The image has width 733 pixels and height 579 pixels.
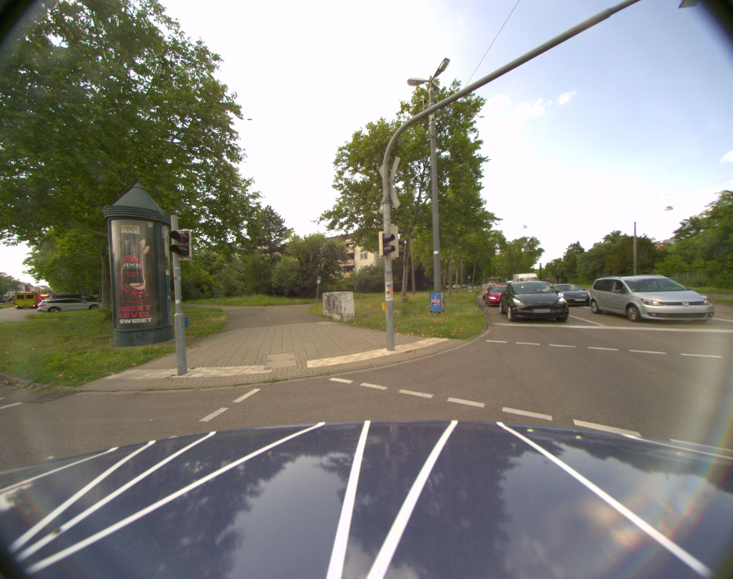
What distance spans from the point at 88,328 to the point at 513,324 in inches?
748

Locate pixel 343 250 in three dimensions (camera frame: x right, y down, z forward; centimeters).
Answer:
(-335, -558, 3471)

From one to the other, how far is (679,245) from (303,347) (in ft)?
121

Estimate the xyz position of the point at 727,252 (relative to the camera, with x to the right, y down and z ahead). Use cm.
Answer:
(3017, -332, 2159)

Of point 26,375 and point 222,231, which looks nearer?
point 26,375

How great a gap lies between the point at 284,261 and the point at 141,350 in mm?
25968

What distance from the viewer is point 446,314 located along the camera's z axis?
43.1 ft

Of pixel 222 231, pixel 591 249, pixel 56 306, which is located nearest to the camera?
pixel 222 231

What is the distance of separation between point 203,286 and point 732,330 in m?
49.6

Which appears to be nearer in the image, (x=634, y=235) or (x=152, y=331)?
(x=152, y=331)

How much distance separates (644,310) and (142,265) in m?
16.4

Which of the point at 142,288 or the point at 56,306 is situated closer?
the point at 142,288

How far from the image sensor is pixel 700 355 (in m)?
5.44

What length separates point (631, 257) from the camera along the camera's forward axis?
46.0 m

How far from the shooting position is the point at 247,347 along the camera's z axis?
8311 millimetres

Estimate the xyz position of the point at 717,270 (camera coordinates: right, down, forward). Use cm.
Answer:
(3184, -196, 2344)

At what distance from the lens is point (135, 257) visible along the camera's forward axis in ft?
26.5

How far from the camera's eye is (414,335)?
8.57 meters

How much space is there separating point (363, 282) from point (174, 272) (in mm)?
37190

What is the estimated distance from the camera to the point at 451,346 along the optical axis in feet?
23.7

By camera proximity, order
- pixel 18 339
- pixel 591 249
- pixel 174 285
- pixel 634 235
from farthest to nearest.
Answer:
pixel 591 249 > pixel 634 235 > pixel 18 339 > pixel 174 285

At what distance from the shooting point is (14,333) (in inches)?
447

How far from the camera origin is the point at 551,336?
25.7 ft
